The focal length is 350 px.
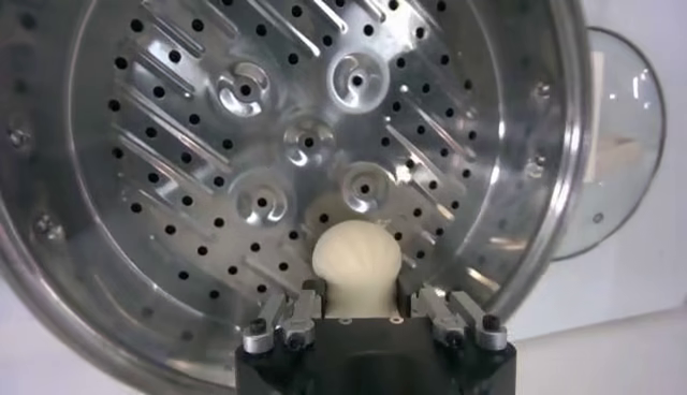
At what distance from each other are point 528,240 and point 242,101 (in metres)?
0.199

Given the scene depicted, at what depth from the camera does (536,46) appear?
0.654 ft

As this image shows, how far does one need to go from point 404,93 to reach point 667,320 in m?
0.566

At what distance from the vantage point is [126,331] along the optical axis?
0.189 m

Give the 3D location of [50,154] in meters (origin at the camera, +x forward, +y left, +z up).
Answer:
(0.192, 0.162, 0.027)

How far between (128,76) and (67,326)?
14.0 centimetres

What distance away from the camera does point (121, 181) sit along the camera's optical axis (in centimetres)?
22.0

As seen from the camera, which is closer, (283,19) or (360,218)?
(283,19)

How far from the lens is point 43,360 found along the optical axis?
375mm

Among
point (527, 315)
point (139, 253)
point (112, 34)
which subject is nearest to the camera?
point (112, 34)

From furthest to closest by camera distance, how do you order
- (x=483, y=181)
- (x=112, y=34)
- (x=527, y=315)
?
(x=527, y=315) > (x=483, y=181) > (x=112, y=34)

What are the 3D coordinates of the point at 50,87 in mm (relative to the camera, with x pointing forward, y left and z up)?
(189, 159, 63)

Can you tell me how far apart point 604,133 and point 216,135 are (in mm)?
462

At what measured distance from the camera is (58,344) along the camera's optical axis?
37.4 cm

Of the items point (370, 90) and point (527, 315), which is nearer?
point (370, 90)

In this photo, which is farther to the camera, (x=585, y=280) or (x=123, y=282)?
(x=585, y=280)

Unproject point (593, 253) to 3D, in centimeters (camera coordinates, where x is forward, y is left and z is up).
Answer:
(48.5, -34.1, -6.9)

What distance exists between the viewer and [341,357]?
0.453 ft

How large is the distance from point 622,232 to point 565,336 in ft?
0.542

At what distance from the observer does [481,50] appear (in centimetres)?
23.9

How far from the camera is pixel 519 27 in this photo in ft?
0.672

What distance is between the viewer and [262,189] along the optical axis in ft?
0.783

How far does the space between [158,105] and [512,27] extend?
0.219 meters
